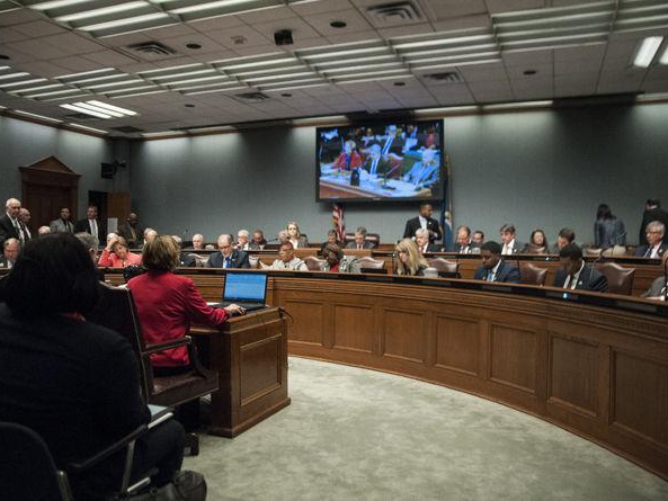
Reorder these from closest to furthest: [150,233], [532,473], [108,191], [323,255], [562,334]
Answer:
[532,473]
[562,334]
[323,255]
[150,233]
[108,191]

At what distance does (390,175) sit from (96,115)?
20.0 feet

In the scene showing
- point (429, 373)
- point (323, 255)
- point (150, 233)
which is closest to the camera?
point (429, 373)

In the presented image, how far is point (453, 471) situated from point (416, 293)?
2063 mm

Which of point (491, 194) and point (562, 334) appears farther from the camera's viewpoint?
point (491, 194)

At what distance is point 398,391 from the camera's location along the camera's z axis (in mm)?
4600

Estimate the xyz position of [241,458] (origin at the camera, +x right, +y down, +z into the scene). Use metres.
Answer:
(-0.52, 1.18, 3.19)

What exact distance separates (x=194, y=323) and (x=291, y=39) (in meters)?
4.49

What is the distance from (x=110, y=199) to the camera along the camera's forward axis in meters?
13.8

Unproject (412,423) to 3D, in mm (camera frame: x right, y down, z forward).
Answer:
(533, 1174, 3815)

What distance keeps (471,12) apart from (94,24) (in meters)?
4.38

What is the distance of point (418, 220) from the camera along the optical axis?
986cm

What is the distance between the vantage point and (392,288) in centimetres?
512

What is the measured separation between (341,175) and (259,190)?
229 cm

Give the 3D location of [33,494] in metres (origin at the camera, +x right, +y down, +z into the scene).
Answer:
(-0.72, 0.59, 1.35)

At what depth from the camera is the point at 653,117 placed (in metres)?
9.91

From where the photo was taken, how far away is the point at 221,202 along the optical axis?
43.9 feet

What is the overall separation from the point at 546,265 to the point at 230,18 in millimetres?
4871

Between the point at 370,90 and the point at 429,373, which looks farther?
the point at 370,90

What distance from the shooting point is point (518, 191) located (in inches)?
425

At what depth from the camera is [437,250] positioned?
9.50 metres

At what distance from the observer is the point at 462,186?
11.2 meters

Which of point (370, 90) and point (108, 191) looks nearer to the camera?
point (370, 90)
